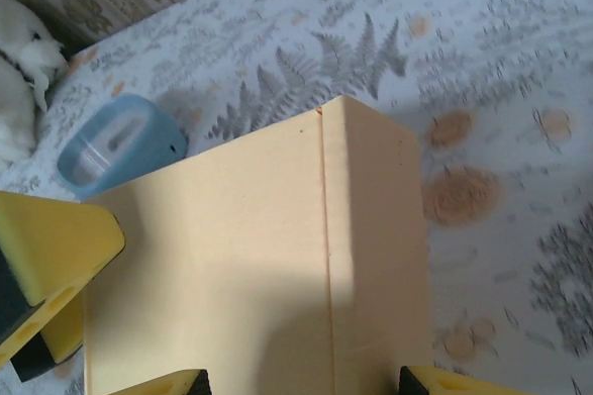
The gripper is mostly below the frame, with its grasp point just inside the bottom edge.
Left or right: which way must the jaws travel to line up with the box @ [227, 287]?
Left, no doubt.
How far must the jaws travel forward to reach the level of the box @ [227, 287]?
It's 27 millimeters.
